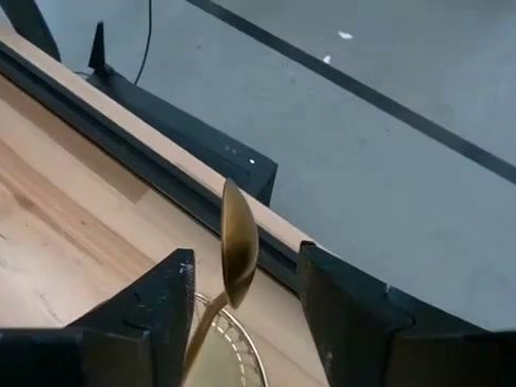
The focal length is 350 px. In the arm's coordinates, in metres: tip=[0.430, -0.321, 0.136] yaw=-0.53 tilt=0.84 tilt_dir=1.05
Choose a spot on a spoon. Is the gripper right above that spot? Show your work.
Spoon: at (238, 225)
Going straight down, the gripper lands at: (251, 254)
Error right in the picture ~ -0.004 m
Error up in the picture ~ 0.007 m
Picture right, in the arm's axes = (cos(yaw), sin(yaw)) = (cos(-0.53), sin(-0.53)) = (0.863, -0.506)
Picture up, in the arm's axes = (-sin(yaw), cos(yaw)) = (0.506, 0.863)
Move = error right * picture right + error up * picture up = -0.004 * (0.863, -0.506) + 0.007 * (0.506, 0.863) = (0.000, 0.008) m
Target = tip + move = (0.430, -0.321) + (0.000, 0.008) = (0.430, -0.313) m
Distance to move = sqrt(0.000**2 + 0.008**2) = 0.008 m
Lined up (within 0.02 m)? 0.008 < 0.02, so yes
